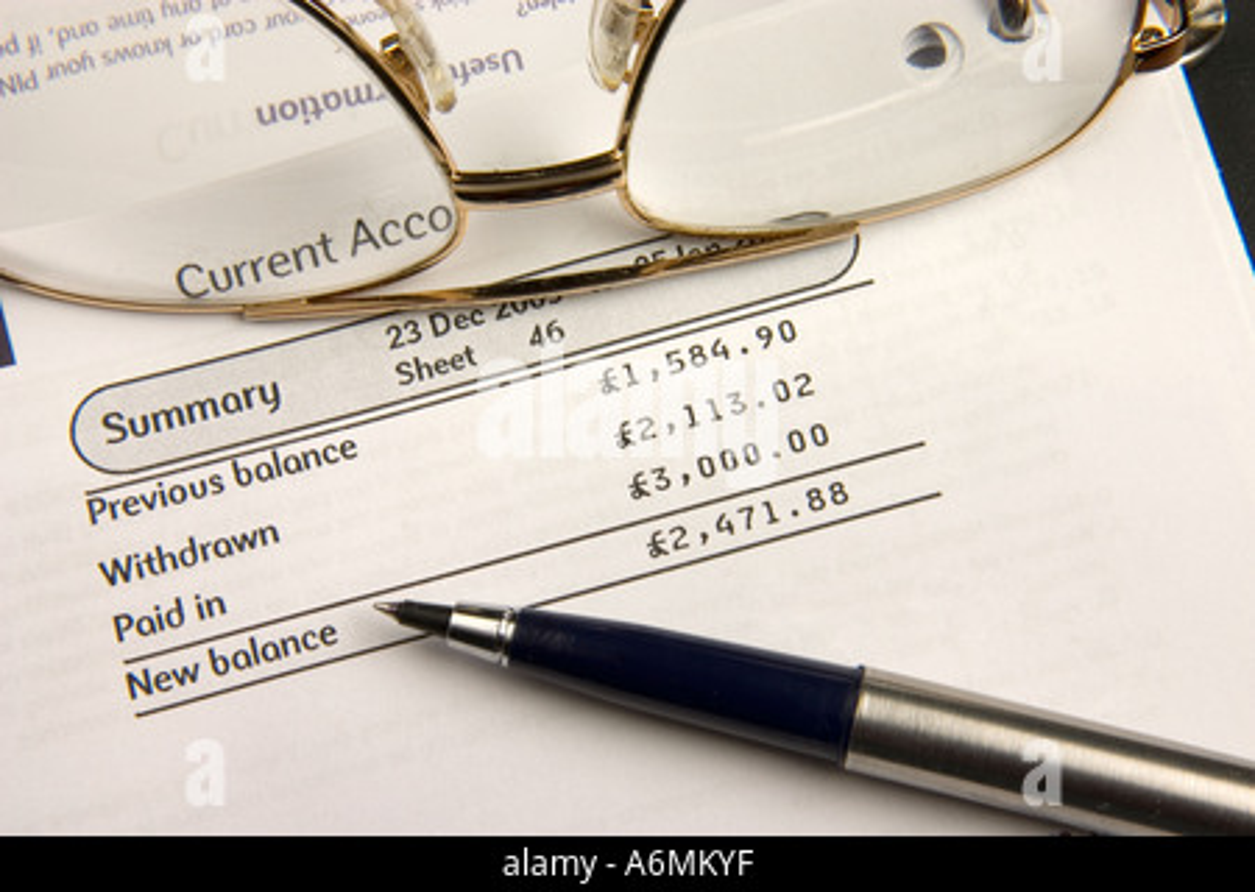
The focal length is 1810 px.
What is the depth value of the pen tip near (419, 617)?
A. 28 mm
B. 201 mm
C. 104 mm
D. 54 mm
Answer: B.
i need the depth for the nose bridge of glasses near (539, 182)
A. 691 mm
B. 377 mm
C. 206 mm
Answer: C.
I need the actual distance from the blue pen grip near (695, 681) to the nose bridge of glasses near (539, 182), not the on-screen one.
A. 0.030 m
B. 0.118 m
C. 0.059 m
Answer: C.
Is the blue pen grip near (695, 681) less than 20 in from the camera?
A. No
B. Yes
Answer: B.
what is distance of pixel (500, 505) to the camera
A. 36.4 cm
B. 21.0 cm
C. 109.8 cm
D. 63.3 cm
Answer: B.
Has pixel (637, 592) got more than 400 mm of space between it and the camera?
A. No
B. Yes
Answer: A.
